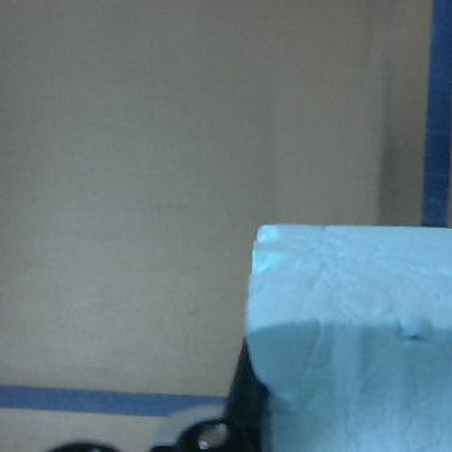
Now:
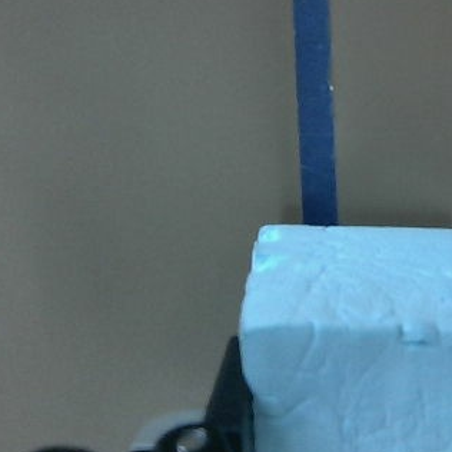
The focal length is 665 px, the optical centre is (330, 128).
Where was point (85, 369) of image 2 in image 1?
out of view
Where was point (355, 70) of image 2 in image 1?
out of view
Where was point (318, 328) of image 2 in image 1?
moved
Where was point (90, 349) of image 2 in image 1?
out of view
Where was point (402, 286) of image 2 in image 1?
moved
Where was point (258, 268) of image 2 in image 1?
moved
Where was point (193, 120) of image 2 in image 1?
out of view
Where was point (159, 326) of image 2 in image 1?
out of view
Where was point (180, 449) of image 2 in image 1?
on the gripper
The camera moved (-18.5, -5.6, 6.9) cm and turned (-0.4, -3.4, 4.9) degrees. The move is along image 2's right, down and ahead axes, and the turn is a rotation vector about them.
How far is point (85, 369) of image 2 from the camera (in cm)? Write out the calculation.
Same point in image 1: out of view, so can't triangulate
Depth ~ 20.2 cm
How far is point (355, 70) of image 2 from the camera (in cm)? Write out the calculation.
Same point in image 1: out of view, so can't triangulate
Depth ~ 18.3 cm
